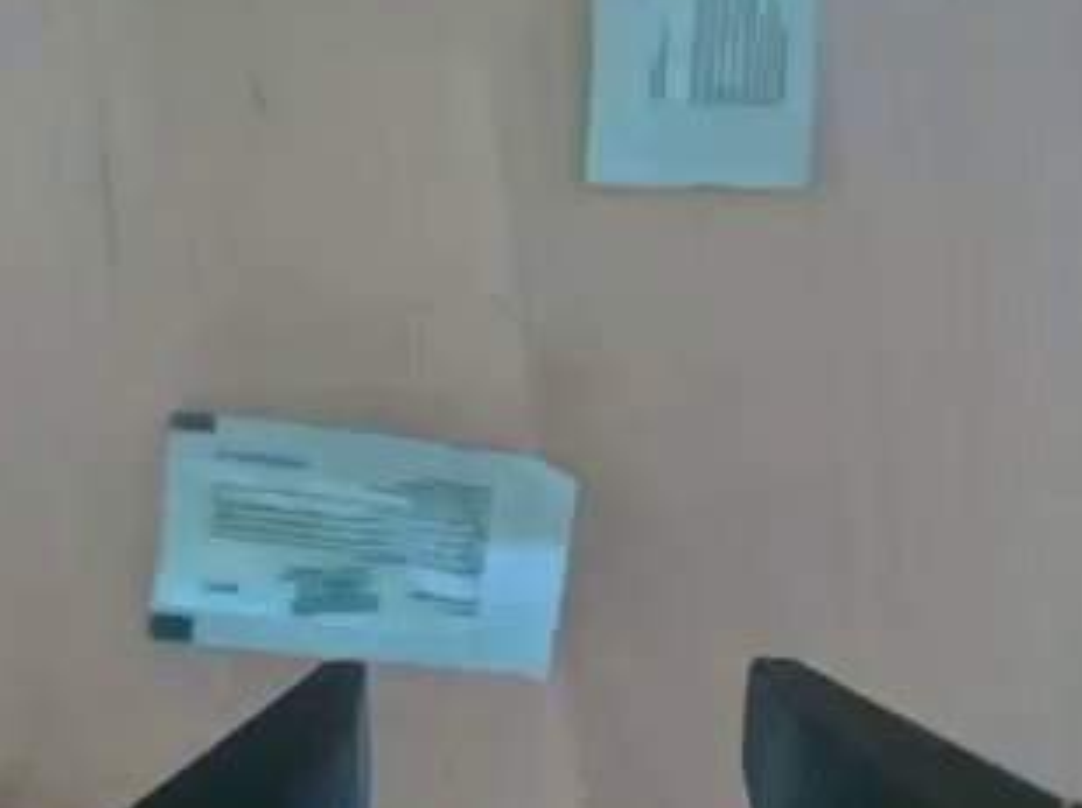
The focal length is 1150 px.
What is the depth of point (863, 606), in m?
0.18
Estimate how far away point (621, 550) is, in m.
0.18
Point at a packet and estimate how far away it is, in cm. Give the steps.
Pixel: (358, 547)
Endpoints: (163, 523), (567, 571)
Apparent span = sqrt((567 - 163)**2 + (571 - 523)**2) = 407 px
Actual span ~ 6.1 cm
Depth = focal length * actual span / apparent span = 1150 * 6.1 / 407 = 17.2 cm
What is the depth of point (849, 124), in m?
0.17
